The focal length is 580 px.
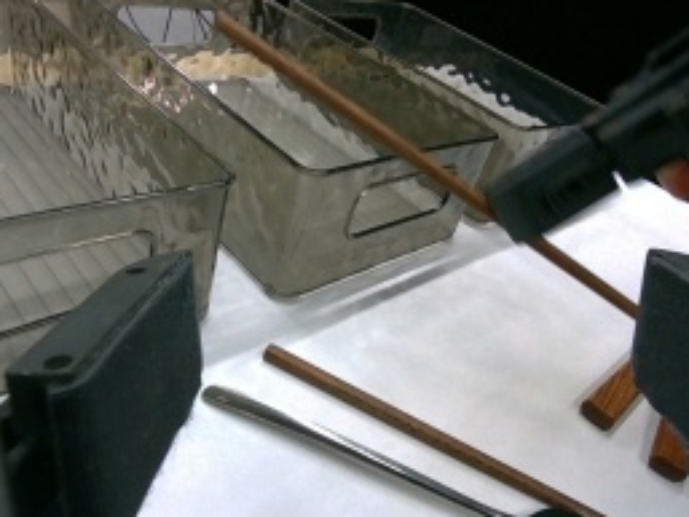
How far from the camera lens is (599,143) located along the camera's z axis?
0.189 metres

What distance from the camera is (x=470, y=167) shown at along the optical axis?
33.6cm

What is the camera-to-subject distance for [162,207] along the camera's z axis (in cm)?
21.2

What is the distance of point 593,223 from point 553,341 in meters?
0.175

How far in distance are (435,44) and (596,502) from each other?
451 millimetres

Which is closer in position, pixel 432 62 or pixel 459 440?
pixel 459 440

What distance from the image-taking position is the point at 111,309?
78mm

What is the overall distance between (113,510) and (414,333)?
9.31 inches

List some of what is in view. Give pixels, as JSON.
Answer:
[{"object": "held chopstick", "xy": [336, 100]}]

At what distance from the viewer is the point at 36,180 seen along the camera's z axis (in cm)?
32.2

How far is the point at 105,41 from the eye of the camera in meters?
0.356

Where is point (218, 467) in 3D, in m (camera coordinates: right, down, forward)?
(-0.045, 0.075, 0.214)

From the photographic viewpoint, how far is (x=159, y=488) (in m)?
0.202

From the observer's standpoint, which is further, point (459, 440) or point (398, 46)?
point (398, 46)

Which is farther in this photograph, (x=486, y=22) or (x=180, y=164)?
(x=486, y=22)

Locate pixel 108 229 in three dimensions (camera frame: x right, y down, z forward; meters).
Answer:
(-0.080, -0.010, 0.201)

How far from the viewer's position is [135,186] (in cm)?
29.3

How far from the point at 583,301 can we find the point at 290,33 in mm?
305
